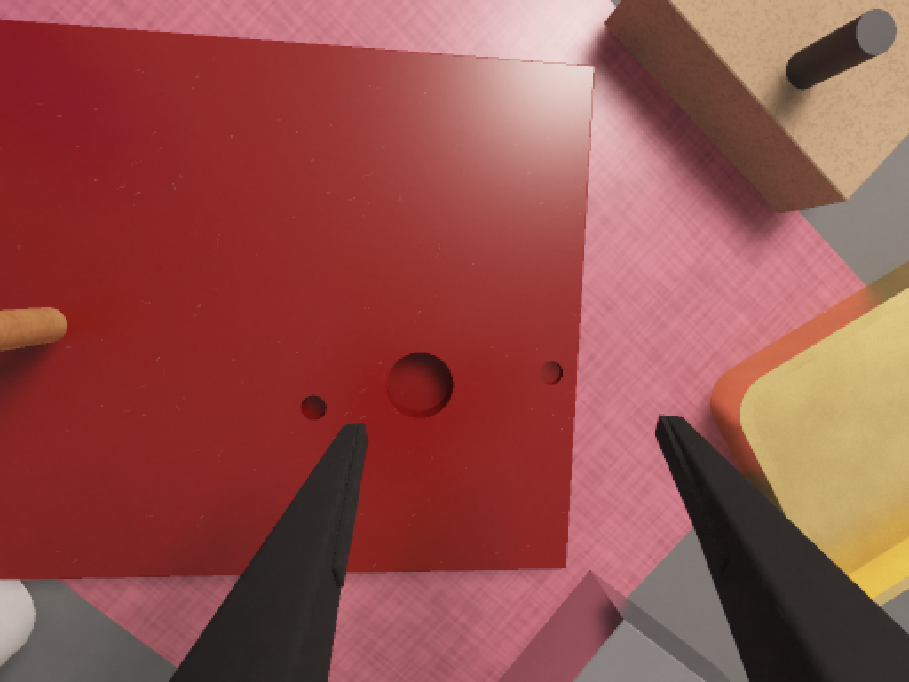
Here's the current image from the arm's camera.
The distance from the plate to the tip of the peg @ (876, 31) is 28 mm.
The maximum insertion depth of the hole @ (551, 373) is 4 mm.
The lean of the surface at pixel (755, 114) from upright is 1°.
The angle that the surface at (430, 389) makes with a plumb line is 90°.
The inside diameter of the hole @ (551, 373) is 9 mm.
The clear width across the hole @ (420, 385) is 24 mm.
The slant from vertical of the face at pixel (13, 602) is 0°.
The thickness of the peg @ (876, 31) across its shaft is 12 mm.
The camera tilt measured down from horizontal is 82°.
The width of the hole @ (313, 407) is 9 mm.
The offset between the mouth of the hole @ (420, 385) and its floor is 12 mm.
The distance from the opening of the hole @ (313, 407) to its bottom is 9 mm.
